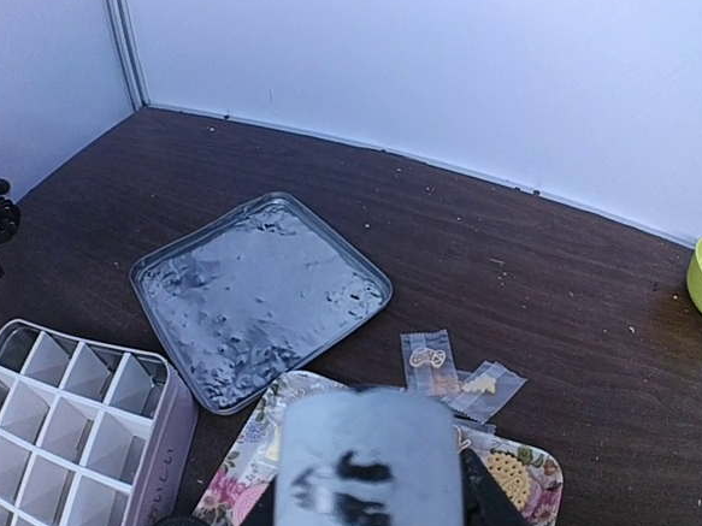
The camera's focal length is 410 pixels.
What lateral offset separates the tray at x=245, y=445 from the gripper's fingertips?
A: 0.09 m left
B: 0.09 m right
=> A
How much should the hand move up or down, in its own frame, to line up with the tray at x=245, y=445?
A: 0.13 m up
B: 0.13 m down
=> B
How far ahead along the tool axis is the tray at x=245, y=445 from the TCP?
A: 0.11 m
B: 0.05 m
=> A
